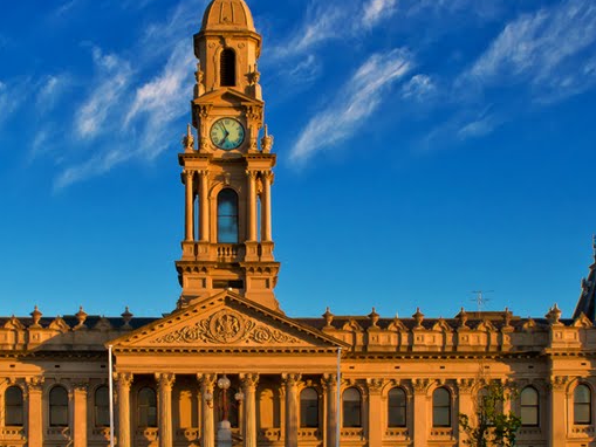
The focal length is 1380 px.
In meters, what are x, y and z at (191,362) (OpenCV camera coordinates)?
(-6.08, 7.92, 78.24)

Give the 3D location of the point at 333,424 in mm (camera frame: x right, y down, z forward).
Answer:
(2034, 11666, 79881)

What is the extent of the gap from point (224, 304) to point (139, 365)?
235 inches

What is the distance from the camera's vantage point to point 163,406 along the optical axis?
255ft

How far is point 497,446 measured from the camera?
76485mm

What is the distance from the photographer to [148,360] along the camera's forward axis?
257 ft

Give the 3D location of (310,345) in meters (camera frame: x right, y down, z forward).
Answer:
(0.73, 6.99, 78.54)

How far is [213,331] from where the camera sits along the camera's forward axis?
78.3 meters

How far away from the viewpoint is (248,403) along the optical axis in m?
77.9

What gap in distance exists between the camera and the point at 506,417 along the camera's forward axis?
241ft

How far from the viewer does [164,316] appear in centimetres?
7835

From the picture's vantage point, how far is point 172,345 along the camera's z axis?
78.0m

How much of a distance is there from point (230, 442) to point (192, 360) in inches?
561

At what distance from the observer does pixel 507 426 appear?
240 feet
